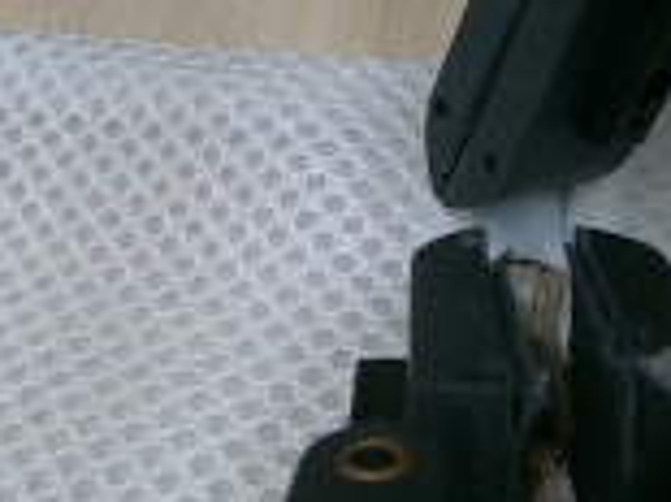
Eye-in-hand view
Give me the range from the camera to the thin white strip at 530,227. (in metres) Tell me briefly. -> 0.108 metres from the camera.
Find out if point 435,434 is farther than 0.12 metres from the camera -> no
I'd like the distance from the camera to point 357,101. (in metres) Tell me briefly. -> 0.134 metres, roughly.
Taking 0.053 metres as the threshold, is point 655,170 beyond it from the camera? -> yes
